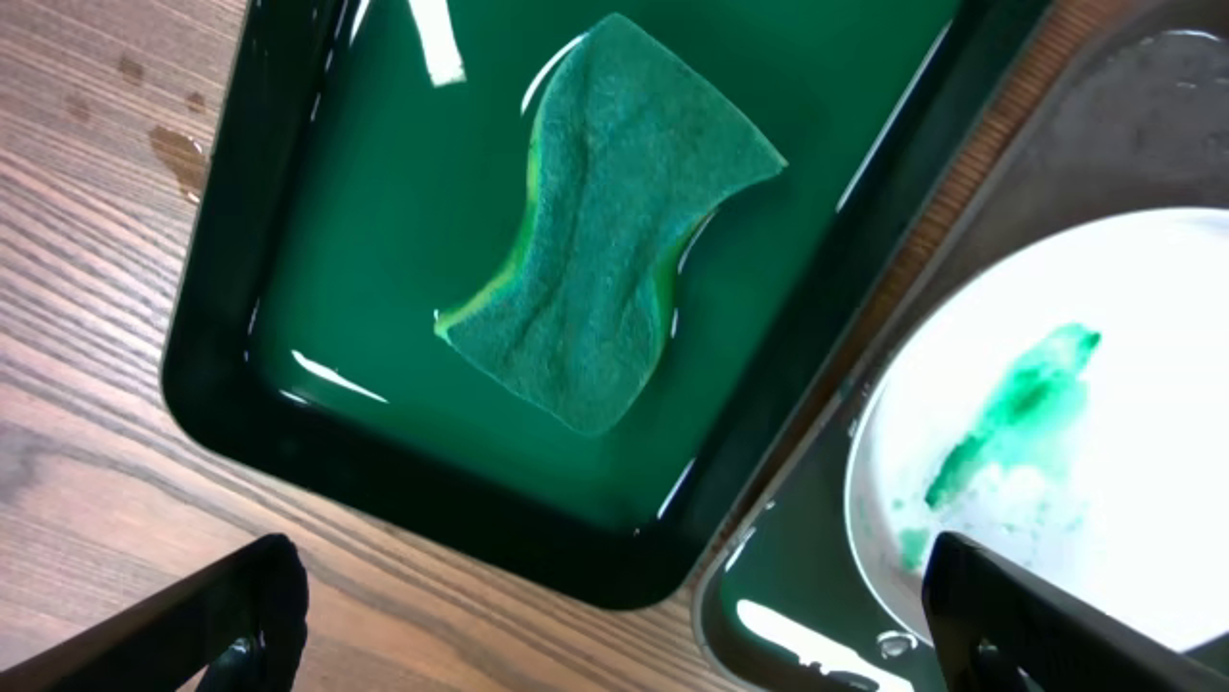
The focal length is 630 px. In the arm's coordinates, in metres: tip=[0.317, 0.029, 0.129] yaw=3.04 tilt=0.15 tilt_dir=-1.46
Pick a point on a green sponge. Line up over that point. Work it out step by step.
Green sponge: pixel (646, 147)
Spot straight below the gripper: (625, 349)
Offset right in the picture: about 0.005 m
Offset up in the picture: about 0.062 m
Picture right, in the arm's axes = (cos(yaw), sin(yaw)) = (cos(3.04), sin(3.04)) = (-0.995, 0.101)
Picture up, in the arm's axes = (-sin(yaw), cos(yaw)) = (-0.101, -0.995)
Move = offset right * picture right + offset up * picture up = 0.005 * (-0.995, 0.101) + 0.062 * (-0.101, -0.995) = (-0.011, -0.061) m
Goal = tip + move = (0.317, 0.029) + (-0.011, -0.061) = (0.306, -0.032) m
Length of the move = sqrt((-0.011)^2 + (-0.061)^2) = 0.062 m
Lined up before moving (within 0.02 m)? 0.062 >= 0.02, so no
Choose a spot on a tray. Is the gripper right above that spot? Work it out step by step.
Tray: pixel (1116, 152)
Spot straight below the gripper: (625, 349)
Offset right in the picture: about 0.160 m
Offset up in the picture: about 0.063 m
Picture right, in the arm's axes = (cos(yaw), sin(yaw)) = (cos(3.04), sin(3.04)) = (-0.995, 0.101)
Picture up, in the arm's axes = (-sin(yaw), cos(yaw)) = (-0.101, -0.995)
Move = offset right * picture right + offset up * picture up = 0.160 * (-0.995, 0.101) + 0.063 * (-0.101, -0.995) = (-0.166, -0.047) m
Goal = tip + move = (0.317, 0.029) + (-0.166, -0.047) = (0.151, -0.018) m
Length of the move = sqrt((-0.166)^2 + (-0.047)^2) = 0.173 m
Lined up (within 0.02 m)? 0.173 >= 0.02, so no
